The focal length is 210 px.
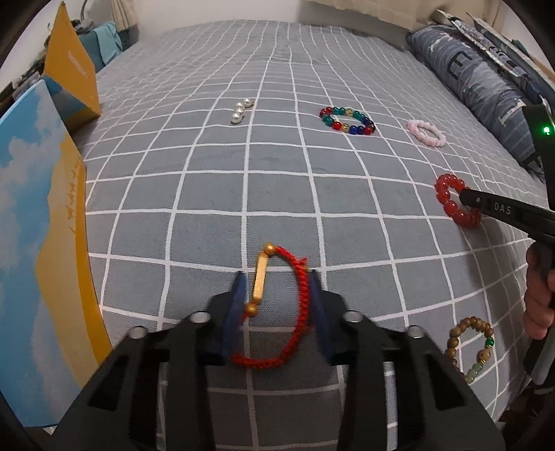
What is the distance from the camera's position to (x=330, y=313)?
0.260 ft

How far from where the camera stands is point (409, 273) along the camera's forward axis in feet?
0.410

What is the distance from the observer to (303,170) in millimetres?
165

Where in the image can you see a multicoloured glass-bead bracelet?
[348,120]

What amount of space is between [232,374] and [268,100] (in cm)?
28.1

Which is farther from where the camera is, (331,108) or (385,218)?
(331,108)

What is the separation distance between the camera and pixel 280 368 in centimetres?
9.5

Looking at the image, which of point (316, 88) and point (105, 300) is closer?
point (105, 300)

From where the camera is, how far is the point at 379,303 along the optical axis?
0.115 meters

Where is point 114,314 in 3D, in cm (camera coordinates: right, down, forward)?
(-10.0, 5.3, 9.6)

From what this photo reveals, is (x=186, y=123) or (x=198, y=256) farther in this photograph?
(x=186, y=123)

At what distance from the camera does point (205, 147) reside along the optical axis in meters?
0.175

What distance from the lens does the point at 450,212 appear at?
15.2cm

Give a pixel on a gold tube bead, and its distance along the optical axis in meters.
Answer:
[261,277], 0.119 meters

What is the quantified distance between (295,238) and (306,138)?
0.361 feet

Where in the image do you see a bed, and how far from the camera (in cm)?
[215, 194], 14.6 cm

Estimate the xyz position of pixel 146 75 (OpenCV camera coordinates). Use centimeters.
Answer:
(-32.5, -38.3, 35.7)

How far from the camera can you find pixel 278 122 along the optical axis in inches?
8.10

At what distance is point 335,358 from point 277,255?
74 millimetres

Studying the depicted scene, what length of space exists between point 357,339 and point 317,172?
132mm
